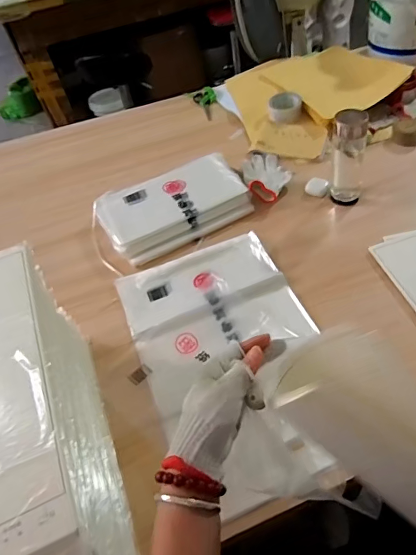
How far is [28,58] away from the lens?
251.8 centimetres

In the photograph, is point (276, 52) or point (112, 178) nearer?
point (112, 178)

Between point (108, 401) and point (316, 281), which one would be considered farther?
point (316, 281)

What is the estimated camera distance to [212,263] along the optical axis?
2.755ft

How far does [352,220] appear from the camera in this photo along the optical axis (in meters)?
0.907

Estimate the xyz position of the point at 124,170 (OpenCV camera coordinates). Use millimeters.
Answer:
(-223, -290, 1193)

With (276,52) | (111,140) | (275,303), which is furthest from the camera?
(276,52)

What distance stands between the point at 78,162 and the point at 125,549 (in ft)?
3.176

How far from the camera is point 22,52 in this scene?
2474mm

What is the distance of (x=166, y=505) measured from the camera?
0.365m

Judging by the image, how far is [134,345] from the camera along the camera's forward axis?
0.738 meters

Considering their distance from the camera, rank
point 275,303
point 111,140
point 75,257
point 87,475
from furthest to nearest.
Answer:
point 111,140, point 75,257, point 275,303, point 87,475

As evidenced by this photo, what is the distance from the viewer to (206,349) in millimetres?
714

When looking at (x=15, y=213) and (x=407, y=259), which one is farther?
(x=15, y=213)

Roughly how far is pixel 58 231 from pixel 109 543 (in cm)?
75.6

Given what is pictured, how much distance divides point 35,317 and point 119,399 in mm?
219

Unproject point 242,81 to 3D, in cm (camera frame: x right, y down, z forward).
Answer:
(11.1, -60.4, 132.1)

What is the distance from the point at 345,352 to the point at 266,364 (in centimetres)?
9.3

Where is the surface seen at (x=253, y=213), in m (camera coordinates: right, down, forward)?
(0.100, -0.138, 0.909)

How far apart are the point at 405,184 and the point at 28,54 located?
93.03 inches

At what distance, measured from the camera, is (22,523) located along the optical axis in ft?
1.186

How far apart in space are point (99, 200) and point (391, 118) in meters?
0.760

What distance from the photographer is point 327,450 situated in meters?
0.395
